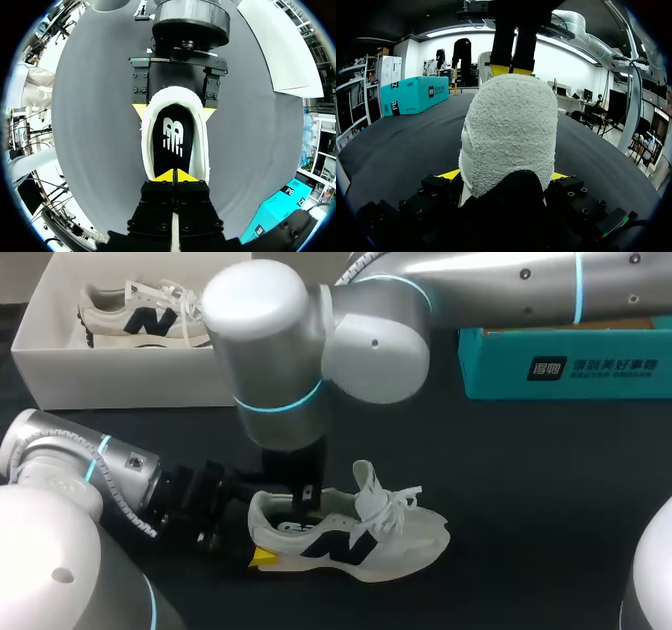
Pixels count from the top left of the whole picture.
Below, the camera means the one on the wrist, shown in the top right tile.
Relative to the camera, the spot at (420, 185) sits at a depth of 10.0 cm.
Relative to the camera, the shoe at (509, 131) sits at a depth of 5.7 cm.
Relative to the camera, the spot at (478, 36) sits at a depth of 236.3 cm.
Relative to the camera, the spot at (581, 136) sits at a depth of 27.6 cm.
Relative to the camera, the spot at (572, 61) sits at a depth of 286.4 cm.
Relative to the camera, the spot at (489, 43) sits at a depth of 251.5 cm.
